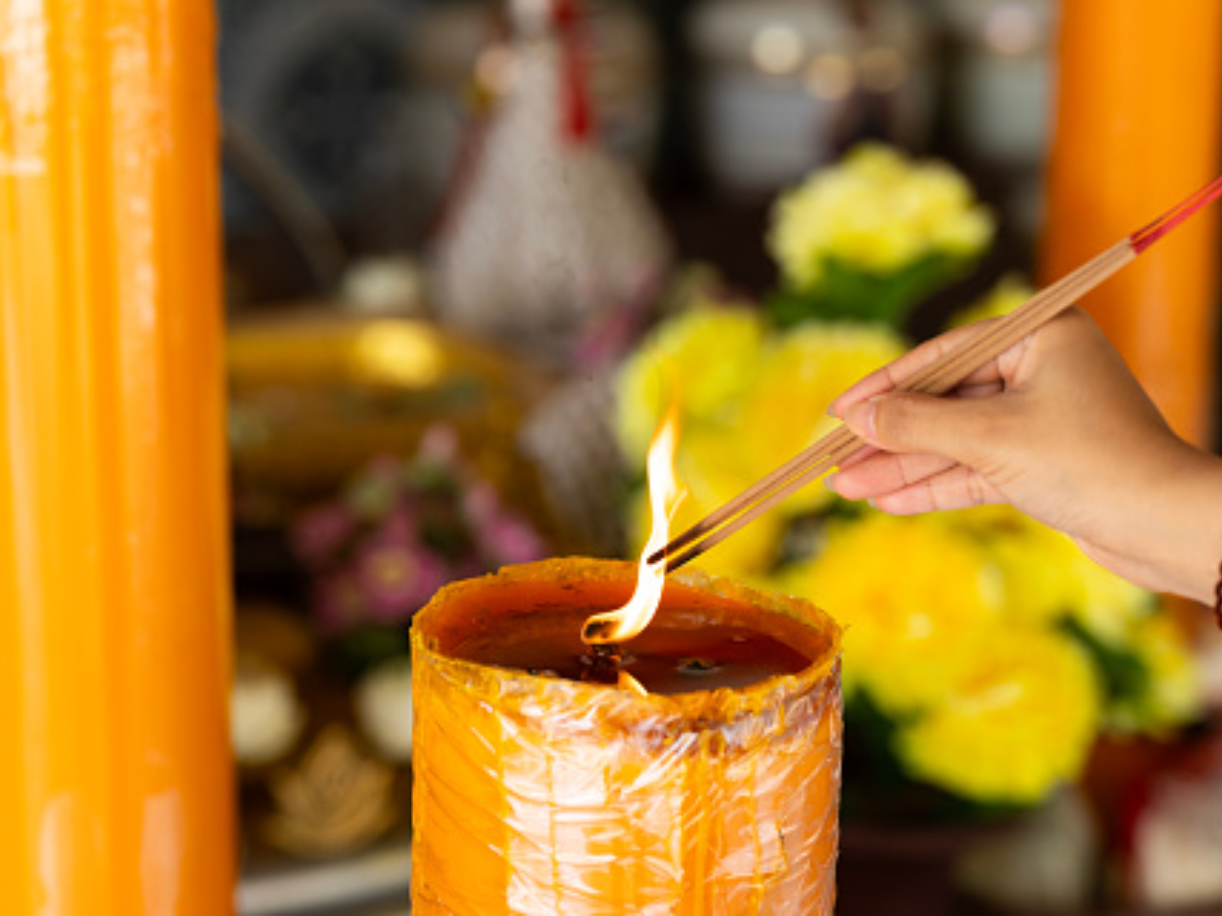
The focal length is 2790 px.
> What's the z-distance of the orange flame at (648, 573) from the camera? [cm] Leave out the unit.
86
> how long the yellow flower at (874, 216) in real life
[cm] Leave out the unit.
11
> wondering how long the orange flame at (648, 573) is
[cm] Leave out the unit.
7
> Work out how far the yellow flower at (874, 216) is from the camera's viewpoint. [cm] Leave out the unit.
141
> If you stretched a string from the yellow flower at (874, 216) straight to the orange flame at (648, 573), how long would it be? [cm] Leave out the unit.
58
